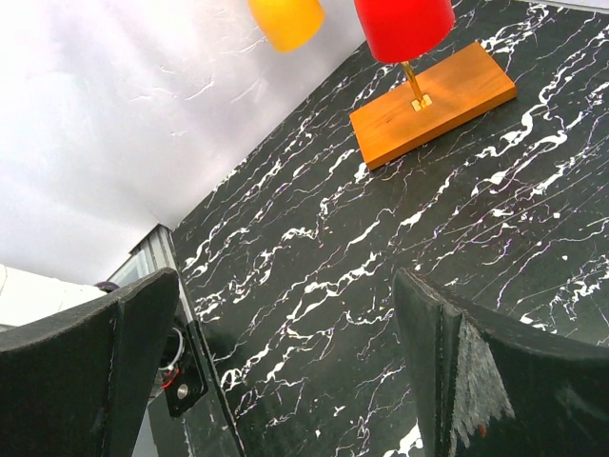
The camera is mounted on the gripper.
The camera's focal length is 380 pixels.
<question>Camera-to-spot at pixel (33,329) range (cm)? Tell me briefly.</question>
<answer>8.2 centimetres or so.</answer>
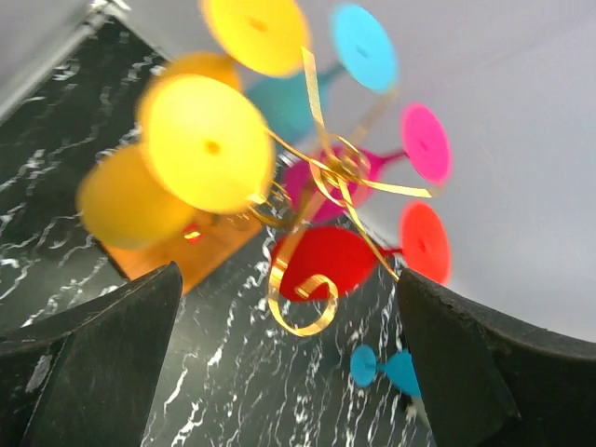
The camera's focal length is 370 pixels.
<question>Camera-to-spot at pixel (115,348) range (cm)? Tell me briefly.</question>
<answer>9.6 centimetres or so.</answer>
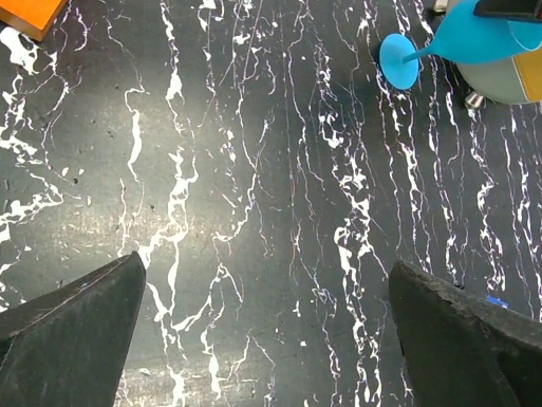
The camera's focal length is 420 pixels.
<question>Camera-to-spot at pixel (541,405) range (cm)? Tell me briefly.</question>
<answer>6.4 centimetres or so.</answer>
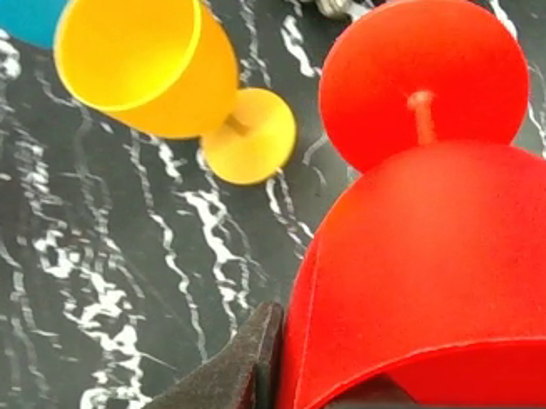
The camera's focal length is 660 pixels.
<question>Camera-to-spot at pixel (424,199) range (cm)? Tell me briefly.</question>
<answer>11.6 centimetres or so.</answer>
